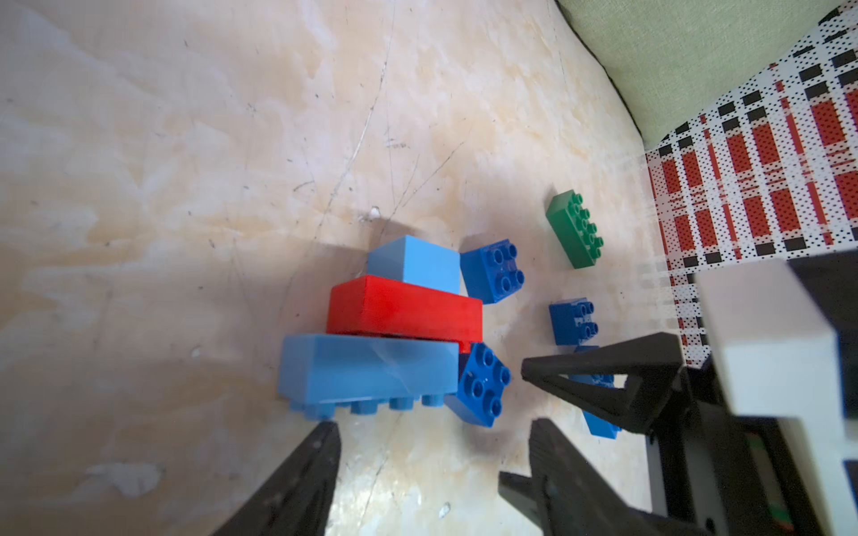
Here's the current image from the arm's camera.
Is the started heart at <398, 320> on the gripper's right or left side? left
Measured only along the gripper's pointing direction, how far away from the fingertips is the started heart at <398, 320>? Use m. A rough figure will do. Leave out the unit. 0.03
